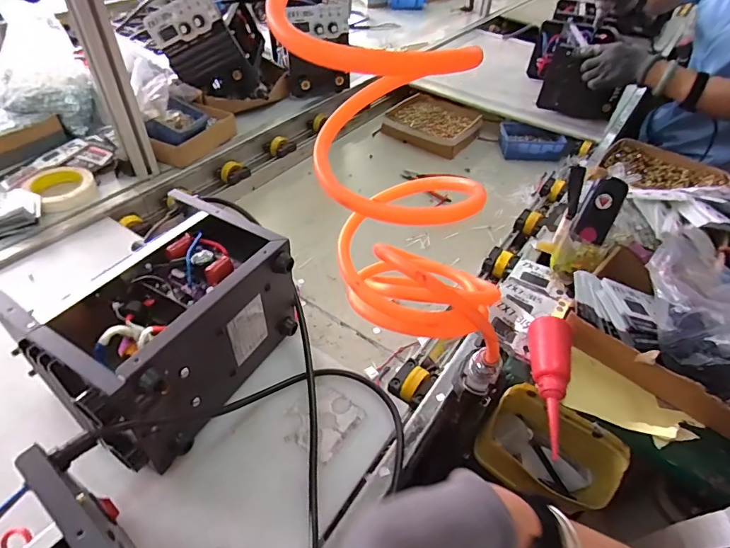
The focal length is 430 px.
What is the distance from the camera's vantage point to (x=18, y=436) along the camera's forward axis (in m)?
0.464

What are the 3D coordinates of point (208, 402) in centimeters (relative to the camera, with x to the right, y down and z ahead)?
(-16.7, 13.7, 46.4)

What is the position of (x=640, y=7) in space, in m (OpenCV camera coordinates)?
(0.616, -0.596, 0.972)

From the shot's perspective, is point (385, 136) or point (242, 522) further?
point (385, 136)

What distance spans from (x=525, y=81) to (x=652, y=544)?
1.009 m

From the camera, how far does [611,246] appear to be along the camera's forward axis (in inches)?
24.00

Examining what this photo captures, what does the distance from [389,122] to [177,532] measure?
97.9cm

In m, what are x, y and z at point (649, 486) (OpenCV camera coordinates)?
(0.430, 0.322, 0.658)

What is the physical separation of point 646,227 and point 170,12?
0.954 metres

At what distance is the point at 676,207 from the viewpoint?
697mm

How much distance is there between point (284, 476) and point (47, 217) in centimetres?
56.3

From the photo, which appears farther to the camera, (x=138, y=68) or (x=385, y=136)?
(x=385, y=136)

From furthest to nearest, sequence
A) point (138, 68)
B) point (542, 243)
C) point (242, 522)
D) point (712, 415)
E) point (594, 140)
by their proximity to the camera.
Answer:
point (594, 140) → point (138, 68) → point (542, 243) → point (712, 415) → point (242, 522)

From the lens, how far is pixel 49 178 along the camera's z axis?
0.739 m

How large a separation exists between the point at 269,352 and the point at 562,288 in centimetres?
42.9

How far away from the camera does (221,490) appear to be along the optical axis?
0.432 m

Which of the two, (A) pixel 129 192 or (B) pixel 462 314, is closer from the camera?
(B) pixel 462 314

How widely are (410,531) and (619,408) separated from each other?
39.4cm

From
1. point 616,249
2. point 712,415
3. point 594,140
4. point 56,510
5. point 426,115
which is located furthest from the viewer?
point 426,115

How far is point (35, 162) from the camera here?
0.781 metres

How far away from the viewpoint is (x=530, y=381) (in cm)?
52.7

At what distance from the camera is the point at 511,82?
1128mm

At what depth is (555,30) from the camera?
1.129 metres
